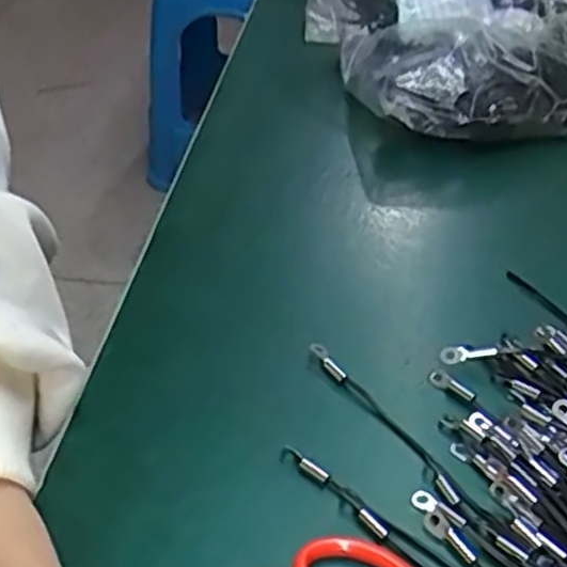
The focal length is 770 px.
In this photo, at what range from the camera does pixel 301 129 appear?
487mm

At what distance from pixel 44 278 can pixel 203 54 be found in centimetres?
135.8

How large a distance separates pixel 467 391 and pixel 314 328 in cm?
7.6

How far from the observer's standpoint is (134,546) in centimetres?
26.5

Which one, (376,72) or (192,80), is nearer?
(376,72)

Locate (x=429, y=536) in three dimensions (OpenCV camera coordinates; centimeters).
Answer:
(5.2, 9.1, 26.7)

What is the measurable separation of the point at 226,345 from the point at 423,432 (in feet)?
0.32

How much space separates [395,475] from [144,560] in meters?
0.10

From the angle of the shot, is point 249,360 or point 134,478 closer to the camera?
point 134,478

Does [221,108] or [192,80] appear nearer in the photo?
[221,108]

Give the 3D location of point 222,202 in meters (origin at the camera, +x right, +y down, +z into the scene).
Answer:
(-0.031, -0.042, 0.421)

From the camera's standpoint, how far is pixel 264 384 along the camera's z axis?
32.8 cm

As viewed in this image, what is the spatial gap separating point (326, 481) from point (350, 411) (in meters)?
0.04

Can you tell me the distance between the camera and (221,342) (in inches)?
13.61

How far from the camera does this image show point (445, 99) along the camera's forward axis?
0.44 m

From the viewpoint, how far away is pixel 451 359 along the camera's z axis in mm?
326

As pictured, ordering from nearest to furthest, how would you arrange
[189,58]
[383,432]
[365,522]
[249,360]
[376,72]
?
[365,522] → [383,432] → [249,360] → [376,72] → [189,58]

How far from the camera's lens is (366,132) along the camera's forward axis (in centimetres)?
49.1

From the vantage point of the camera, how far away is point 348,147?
1.558ft

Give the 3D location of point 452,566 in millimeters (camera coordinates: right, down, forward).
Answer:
(58, 98, 257)

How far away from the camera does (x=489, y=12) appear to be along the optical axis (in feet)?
1.66

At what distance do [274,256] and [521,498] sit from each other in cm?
17.5

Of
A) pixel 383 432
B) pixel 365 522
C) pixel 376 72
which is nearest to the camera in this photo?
pixel 365 522
